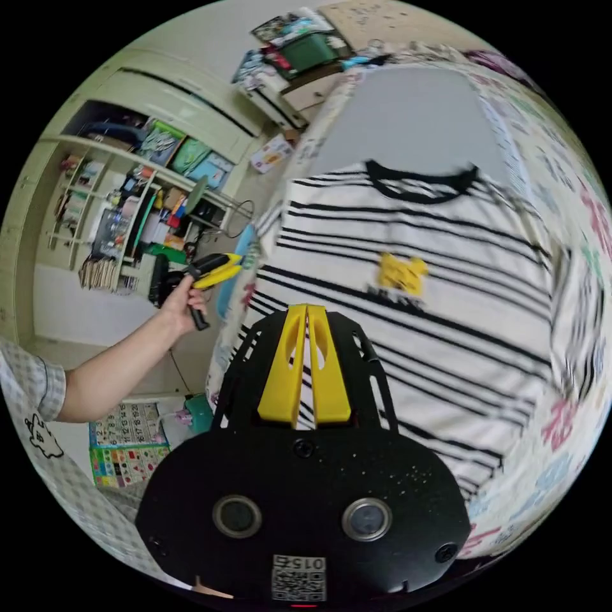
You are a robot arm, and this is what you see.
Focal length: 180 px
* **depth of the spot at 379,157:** 10in
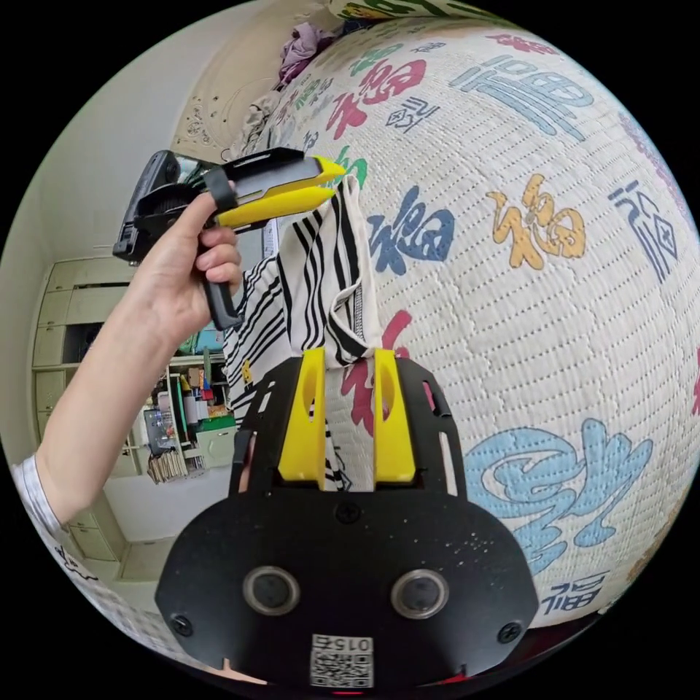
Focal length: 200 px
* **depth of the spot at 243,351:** 18in
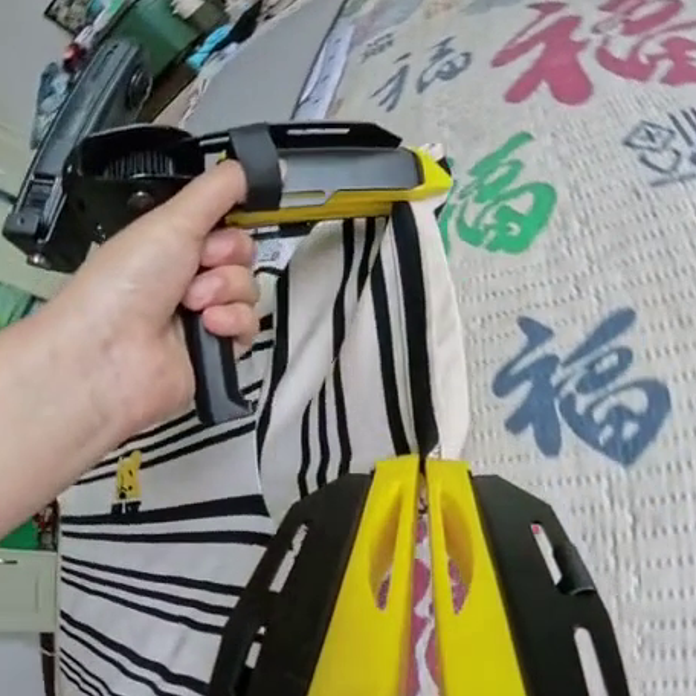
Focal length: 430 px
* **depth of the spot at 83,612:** 17in
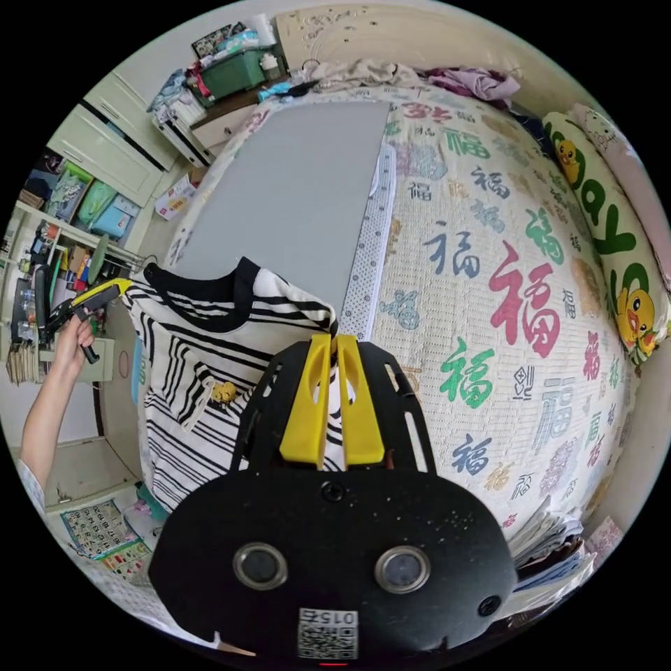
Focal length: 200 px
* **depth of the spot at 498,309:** 11in
